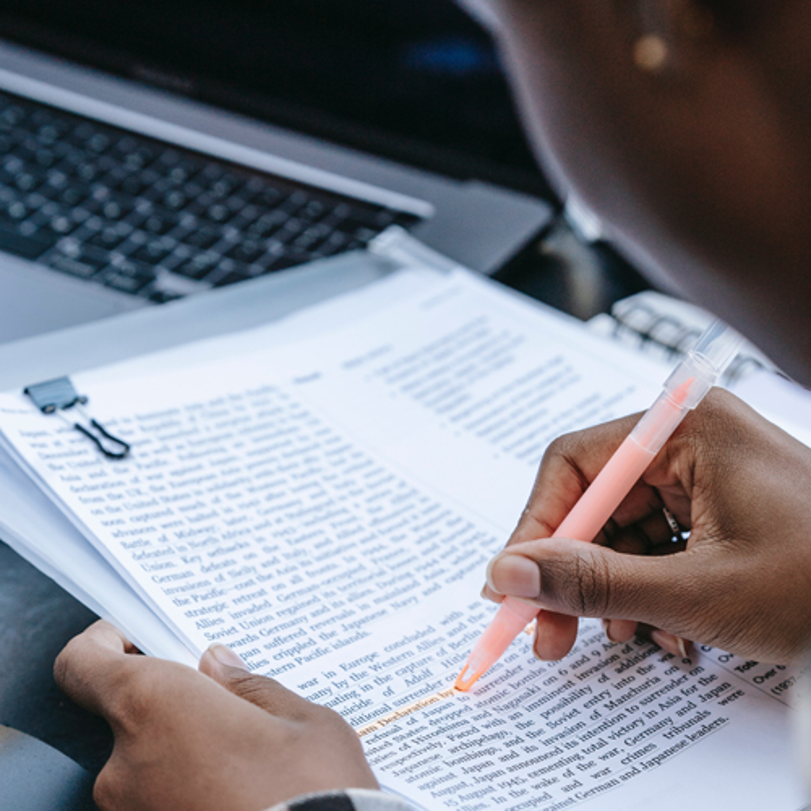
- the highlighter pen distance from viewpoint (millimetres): 397
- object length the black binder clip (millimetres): 36
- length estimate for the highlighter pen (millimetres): 130
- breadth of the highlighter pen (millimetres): 10
